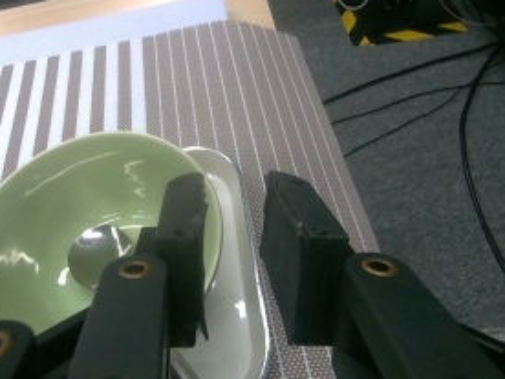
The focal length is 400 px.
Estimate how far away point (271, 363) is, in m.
0.20
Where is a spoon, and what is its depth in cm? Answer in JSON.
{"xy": [101, 246], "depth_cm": 21.6}
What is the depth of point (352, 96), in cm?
116.7
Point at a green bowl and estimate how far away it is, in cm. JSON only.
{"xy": [92, 182], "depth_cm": 22.7}
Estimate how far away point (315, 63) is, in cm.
126.7
